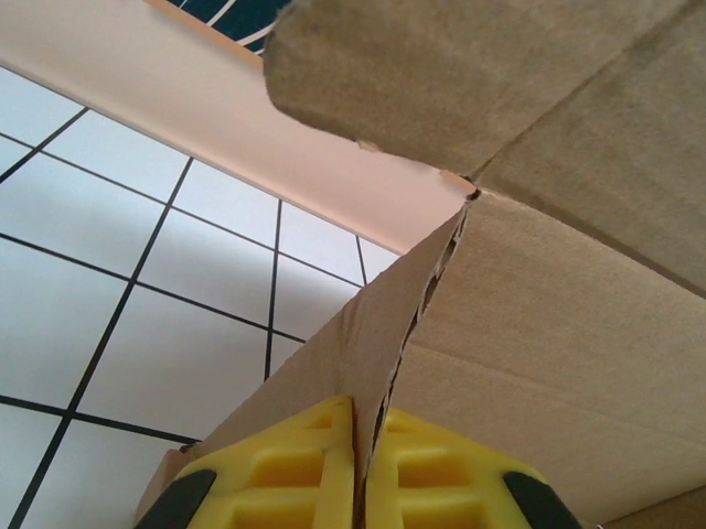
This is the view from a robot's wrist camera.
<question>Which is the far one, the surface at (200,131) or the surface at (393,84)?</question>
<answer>Farther: the surface at (200,131)</answer>
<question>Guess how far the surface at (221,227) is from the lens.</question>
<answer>Its depth is about 38.2 cm.</answer>
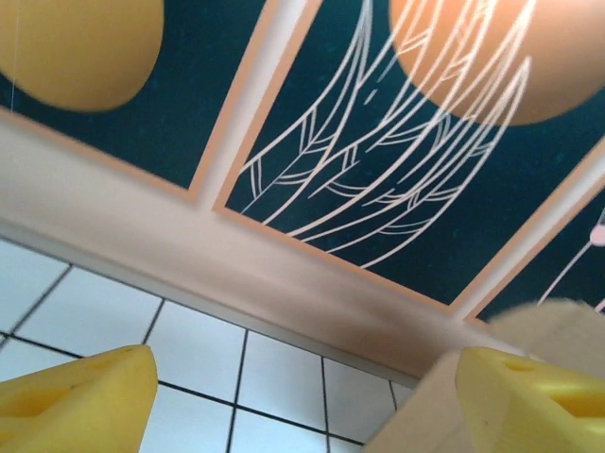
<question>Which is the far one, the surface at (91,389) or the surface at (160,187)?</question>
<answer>Farther: the surface at (160,187)</answer>
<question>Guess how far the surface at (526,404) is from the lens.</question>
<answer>Its depth is about 6.8 cm.</answer>
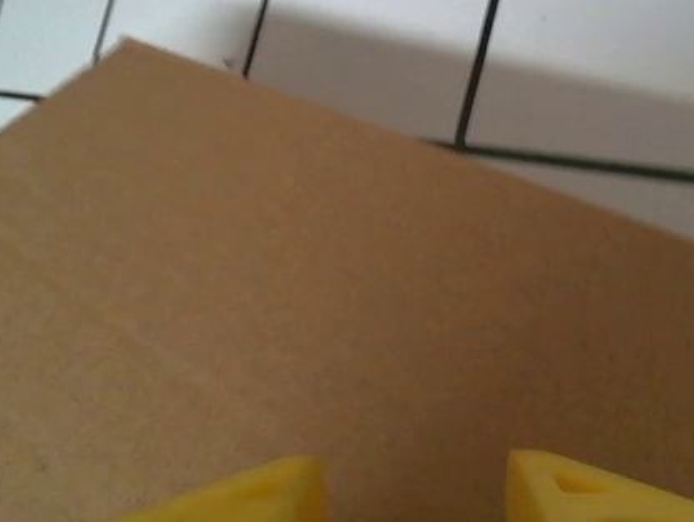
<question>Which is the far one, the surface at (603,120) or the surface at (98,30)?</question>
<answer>Farther: the surface at (98,30)</answer>
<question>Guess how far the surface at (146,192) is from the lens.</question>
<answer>Its depth is about 15.8 cm.</answer>
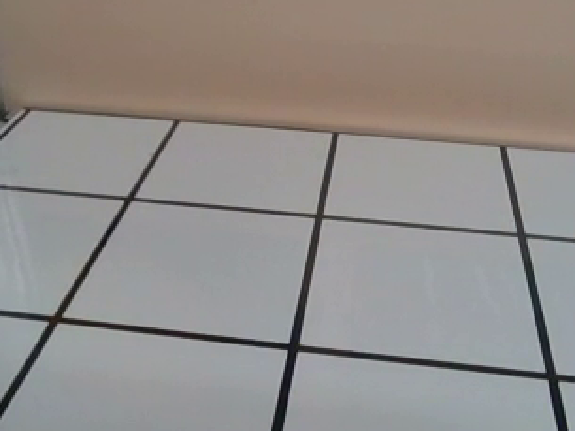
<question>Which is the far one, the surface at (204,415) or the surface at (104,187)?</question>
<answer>Farther: the surface at (104,187)</answer>
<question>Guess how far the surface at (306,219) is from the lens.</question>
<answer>Its depth is about 37.6 cm.</answer>
